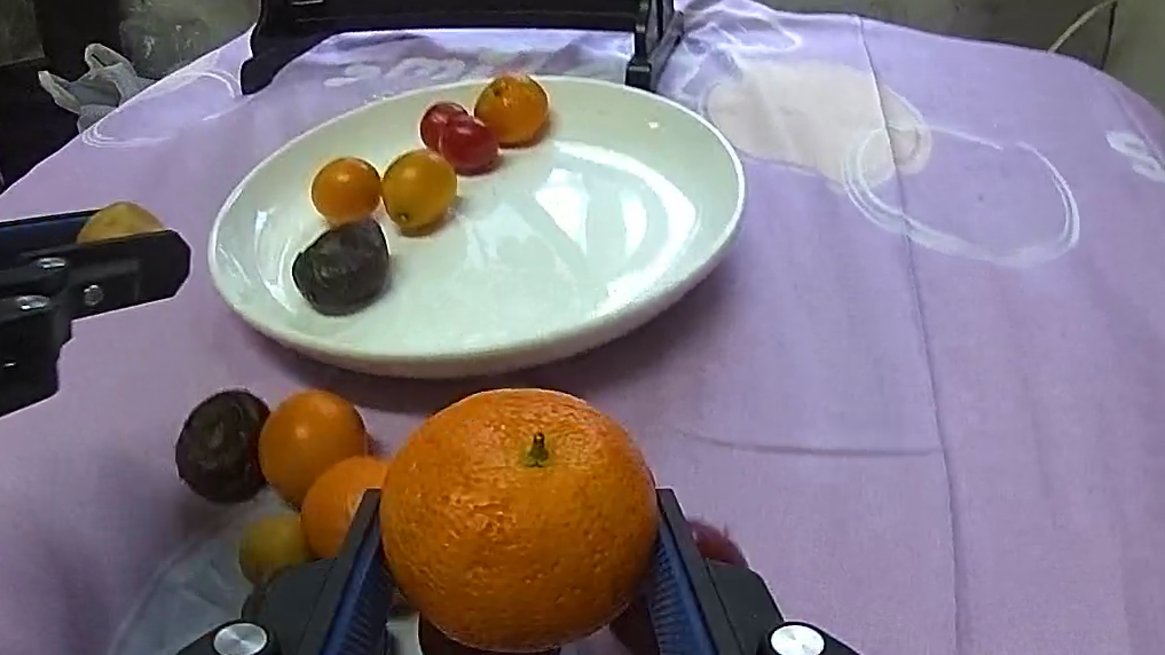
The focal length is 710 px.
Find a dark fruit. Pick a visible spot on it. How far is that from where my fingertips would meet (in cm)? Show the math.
Where the fingertips would meet: at (527, 524), depth ≈ 12.9 cm
Dark fruit: at (343, 270), depth ≈ 29.1 cm
Ahead = object depth - fingertip depth = 29.1 - 12.9 = 16.2 cm
Right of the fingertips ≈ -7.6 cm
Down from the fingertips ≈ -6.1 cm
Total distance = √(ahead² + right² + down²) = √(16.2² + (-7.6)² + (-6.1)²) = 18.9 cm
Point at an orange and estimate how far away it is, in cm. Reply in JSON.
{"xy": [520, 503], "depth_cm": 9.5}
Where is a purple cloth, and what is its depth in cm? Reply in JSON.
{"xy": [991, 389], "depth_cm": 23.6}
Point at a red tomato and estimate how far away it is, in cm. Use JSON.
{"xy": [470, 147], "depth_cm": 37.6}
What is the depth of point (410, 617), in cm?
20.0
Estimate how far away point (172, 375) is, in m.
0.291
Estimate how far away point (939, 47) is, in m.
0.477
